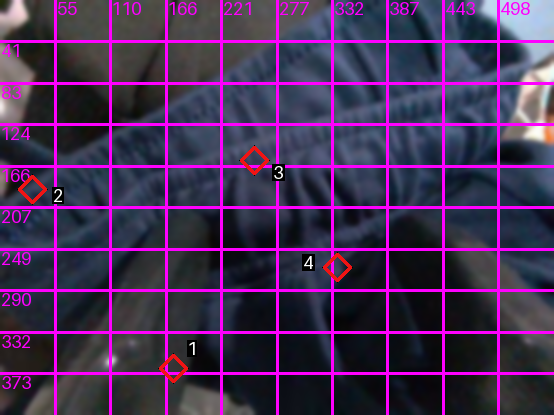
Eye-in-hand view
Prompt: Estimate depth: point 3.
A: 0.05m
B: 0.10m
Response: B

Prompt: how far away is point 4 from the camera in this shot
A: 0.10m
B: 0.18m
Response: A

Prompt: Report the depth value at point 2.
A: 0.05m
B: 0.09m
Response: B

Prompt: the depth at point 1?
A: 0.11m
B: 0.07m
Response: B

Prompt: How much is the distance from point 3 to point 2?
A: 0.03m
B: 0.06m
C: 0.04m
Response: B

